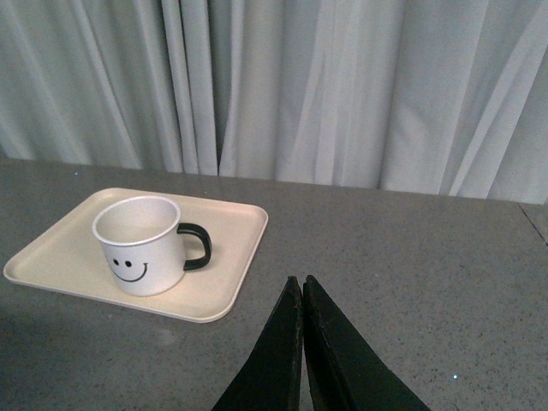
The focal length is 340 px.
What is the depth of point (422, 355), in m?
0.34
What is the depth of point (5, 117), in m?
0.69
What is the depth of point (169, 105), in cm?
59.9
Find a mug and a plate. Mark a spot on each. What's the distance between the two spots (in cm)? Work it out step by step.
Mug: pixel (138, 230), depth: about 43.9 cm
Plate: pixel (63, 261), depth: about 45.4 cm
Difference in the image plane: about 11.5 cm
Depth difference = 45.4 - 43.9 = 1.5 cm
Distance = sqrt(difference in the image plane^2 + depth difference^2) = sqrt(11.5^2 + 1.5^2) = 11.6 cm
